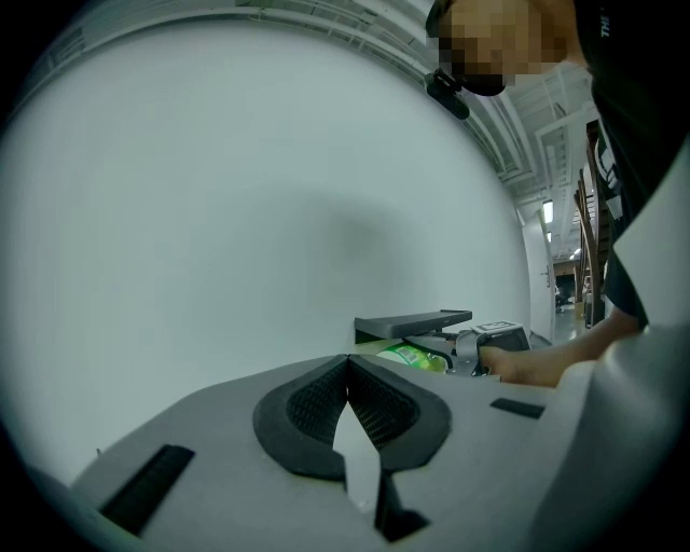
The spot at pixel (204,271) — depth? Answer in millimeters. about 194mm
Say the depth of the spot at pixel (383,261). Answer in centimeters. about 33.8cm
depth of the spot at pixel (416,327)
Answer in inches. about 9.3in
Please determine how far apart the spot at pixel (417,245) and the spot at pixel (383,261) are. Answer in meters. about 0.131m
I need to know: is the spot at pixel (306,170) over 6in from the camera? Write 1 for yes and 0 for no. 1
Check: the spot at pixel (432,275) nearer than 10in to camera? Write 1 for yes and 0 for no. 0
